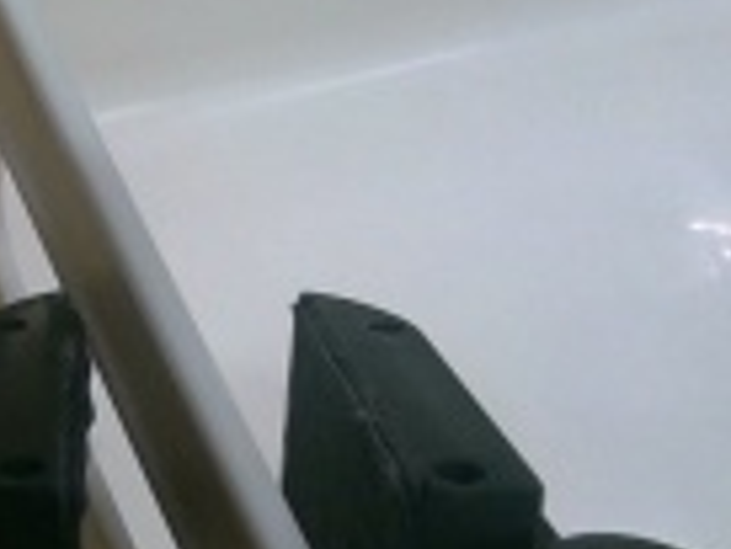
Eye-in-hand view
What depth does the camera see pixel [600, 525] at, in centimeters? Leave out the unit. 19.1
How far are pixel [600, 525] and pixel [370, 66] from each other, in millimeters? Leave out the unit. 95
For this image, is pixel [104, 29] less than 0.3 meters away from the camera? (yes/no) yes
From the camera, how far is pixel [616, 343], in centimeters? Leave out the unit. 21.2
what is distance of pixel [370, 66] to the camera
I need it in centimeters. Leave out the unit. 23.2
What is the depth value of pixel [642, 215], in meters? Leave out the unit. 0.231
